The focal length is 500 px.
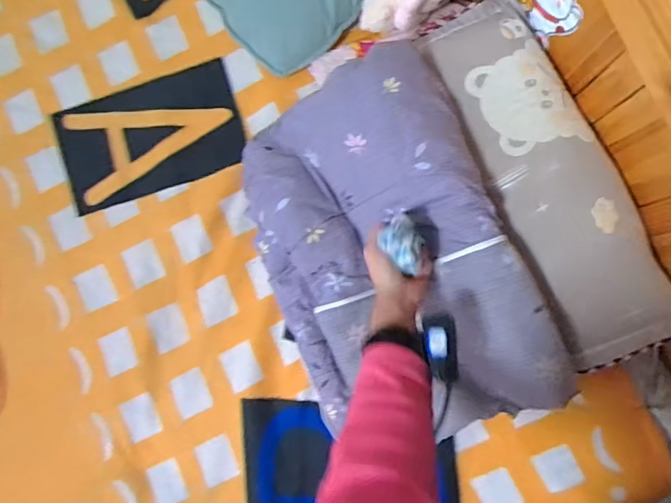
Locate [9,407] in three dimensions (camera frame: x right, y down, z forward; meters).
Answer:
(-0.572, 0.274, 0.881)

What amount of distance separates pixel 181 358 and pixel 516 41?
0.692 metres

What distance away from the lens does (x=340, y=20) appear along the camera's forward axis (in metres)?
0.761

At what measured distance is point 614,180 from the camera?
61.4 cm

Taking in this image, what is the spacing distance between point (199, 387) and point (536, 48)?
2.267 ft

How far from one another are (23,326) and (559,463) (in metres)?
0.880

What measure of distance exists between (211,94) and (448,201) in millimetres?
455

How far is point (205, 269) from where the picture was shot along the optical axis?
31.76 inches

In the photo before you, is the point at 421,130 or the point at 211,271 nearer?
the point at 421,130

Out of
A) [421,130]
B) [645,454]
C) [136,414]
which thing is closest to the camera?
[421,130]

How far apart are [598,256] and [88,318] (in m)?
0.787

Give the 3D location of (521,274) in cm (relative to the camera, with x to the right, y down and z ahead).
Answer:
(21.8, 2.7, 59.0)

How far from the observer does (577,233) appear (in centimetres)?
61.2

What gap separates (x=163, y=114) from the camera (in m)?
0.825

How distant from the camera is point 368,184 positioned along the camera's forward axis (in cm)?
66.1

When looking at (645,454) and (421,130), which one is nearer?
(421,130)

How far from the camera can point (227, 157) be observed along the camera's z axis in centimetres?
88.7

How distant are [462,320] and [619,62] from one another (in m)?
0.343

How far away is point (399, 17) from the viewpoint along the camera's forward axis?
703mm

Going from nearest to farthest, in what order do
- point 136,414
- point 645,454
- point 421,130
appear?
point 421,130, point 645,454, point 136,414

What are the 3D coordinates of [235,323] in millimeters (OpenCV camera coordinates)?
(-161, 116, 812)

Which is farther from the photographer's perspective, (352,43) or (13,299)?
(13,299)

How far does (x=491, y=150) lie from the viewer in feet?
2.141
